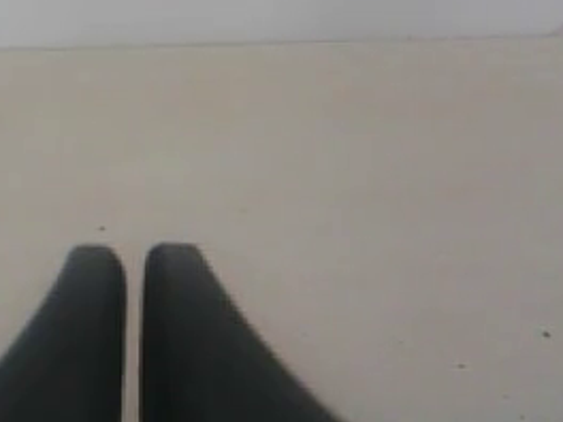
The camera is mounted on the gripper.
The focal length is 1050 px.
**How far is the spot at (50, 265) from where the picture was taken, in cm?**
~48.2 centimeters

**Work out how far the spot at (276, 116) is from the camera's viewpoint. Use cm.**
~61.9 centimeters

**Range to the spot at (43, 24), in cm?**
~66.9 centimeters

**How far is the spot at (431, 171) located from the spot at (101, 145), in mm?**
~179 millimeters

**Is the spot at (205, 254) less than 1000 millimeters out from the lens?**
yep

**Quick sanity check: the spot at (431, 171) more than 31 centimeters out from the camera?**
yep

